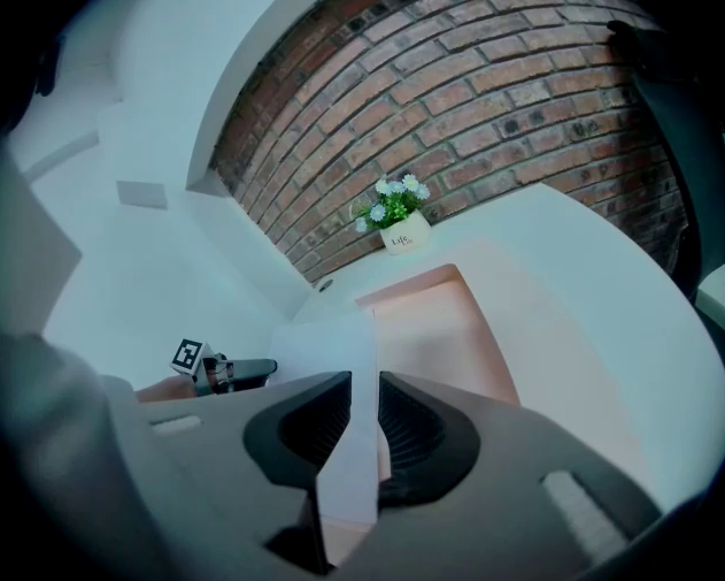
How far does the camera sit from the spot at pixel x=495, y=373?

13cm

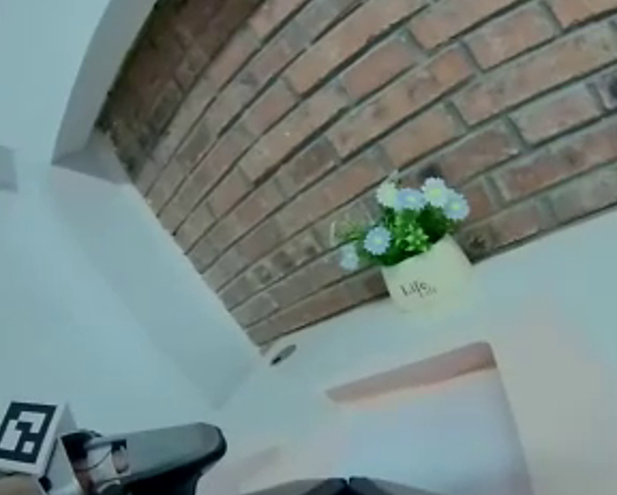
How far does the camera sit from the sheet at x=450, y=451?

19cm

